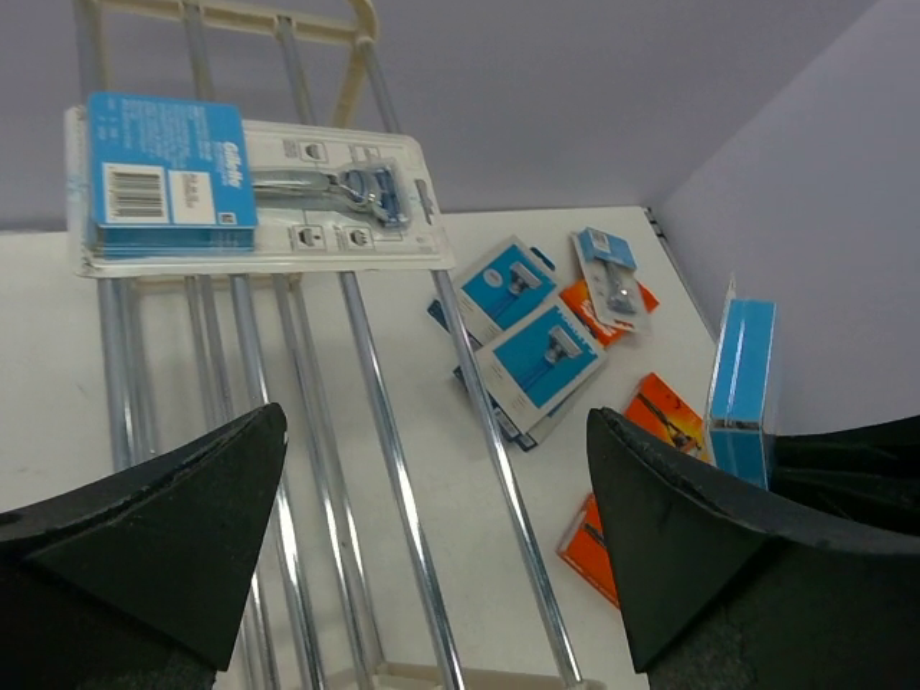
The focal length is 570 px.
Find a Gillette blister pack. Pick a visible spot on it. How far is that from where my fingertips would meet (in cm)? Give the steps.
Where the fingertips would meet: at (437, 416), depth: about 14.9 cm
Gillette blister pack: at (532, 367), depth: about 70.3 cm
Forward = object depth - fingertip depth = 70.3 - 14.9 = 55.4 cm
Right of the fingertips: about 9.9 cm
Down from the fingertips: about 0.2 cm
Total distance = sqrt(forward^2 + right^2 + down^2) = sqrt(55.4^2 + 9.9^2 + 0.2^2) = 56.3 cm
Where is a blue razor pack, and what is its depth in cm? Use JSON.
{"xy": [745, 387], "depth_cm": 26.5}
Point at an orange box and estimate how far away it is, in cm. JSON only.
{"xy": [577, 295], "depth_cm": 82.1}
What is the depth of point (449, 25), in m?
0.545
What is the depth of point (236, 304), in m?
0.282
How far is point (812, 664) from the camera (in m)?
0.060
